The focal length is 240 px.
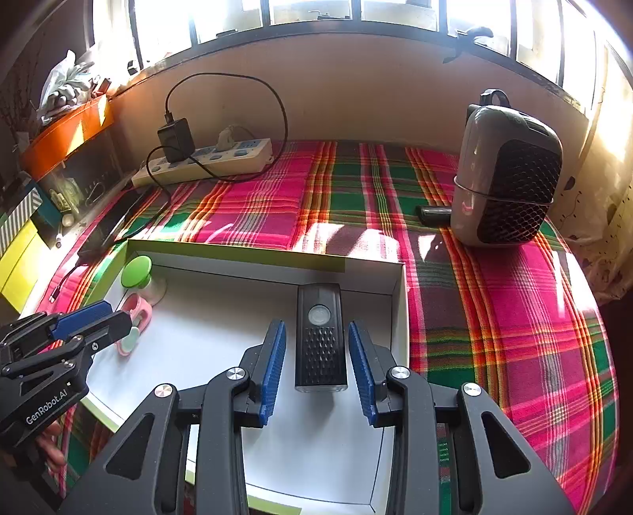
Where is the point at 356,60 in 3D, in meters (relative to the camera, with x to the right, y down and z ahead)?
(0.063, -0.311, 0.267)

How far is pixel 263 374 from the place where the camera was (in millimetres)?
78

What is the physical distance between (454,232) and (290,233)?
154mm

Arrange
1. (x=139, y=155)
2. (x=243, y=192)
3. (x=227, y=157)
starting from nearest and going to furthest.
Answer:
(x=243, y=192), (x=227, y=157), (x=139, y=155)

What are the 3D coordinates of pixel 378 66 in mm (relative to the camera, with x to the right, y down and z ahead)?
(97, -303, 268)

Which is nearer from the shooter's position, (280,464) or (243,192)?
(280,464)

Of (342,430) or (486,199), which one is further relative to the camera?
(486,199)

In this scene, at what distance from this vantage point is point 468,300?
6.38 inches

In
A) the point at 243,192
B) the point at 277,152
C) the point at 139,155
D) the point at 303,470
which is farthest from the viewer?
the point at 139,155

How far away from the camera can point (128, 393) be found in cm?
12.2

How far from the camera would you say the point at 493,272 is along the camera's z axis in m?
0.177

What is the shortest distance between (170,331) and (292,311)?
9.6 centimetres

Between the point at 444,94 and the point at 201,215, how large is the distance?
400mm

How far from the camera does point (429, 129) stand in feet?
1.084

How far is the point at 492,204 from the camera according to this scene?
150mm

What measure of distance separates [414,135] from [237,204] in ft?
1.015

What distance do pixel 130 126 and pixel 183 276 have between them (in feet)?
1.505

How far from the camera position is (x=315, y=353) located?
0.123 meters

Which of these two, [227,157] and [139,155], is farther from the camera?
[139,155]

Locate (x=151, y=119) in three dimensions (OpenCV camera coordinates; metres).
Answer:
(-0.335, -0.300, 0.349)

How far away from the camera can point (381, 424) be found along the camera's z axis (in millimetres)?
66

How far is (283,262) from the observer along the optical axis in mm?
162

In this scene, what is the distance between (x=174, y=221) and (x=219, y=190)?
73mm
